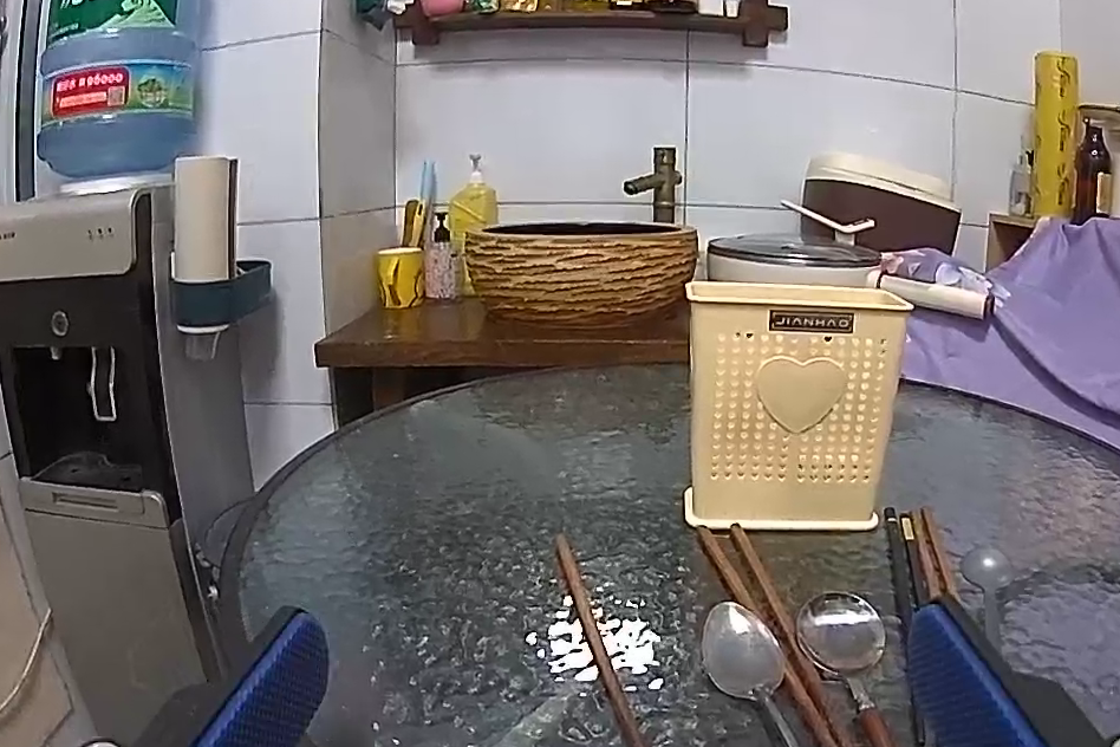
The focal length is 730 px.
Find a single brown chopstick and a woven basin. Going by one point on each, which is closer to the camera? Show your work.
Single brown chopstick: pixel (618, 690), depth ≈ 32.1 cm
Woven basin: pixel (583, 271), depth ≈ 104.3 cm
Depths: 32.1 < 104.3
Closer to the camera: single brown chopstick
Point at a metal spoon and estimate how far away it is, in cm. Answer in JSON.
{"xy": [743, 654], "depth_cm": 32.2}
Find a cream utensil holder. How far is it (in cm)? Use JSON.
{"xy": [795, 421], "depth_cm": 45.5}
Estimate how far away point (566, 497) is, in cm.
53.2
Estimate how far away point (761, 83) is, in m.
1.371
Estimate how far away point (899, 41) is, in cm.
134.1
